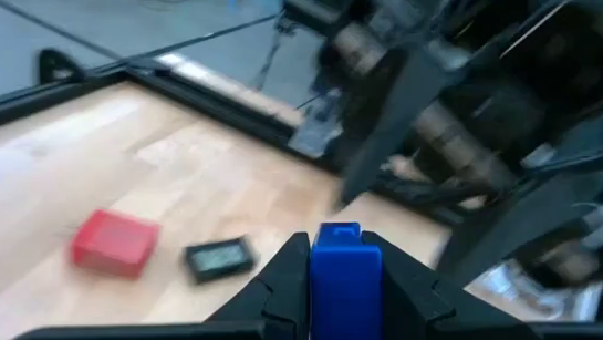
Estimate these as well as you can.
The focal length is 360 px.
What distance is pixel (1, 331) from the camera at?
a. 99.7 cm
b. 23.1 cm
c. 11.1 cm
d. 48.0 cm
b. 23.1 cm
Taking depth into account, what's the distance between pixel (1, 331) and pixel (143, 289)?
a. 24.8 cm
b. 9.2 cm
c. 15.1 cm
b. 9.2 cm
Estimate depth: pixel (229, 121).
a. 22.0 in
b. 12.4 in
a. 22.0 in
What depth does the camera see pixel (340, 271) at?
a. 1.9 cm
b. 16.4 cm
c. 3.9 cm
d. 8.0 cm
d. 8.0 cm
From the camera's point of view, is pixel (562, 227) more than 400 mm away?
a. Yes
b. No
b. No
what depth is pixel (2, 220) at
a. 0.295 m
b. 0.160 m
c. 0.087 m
a. 0.295 m
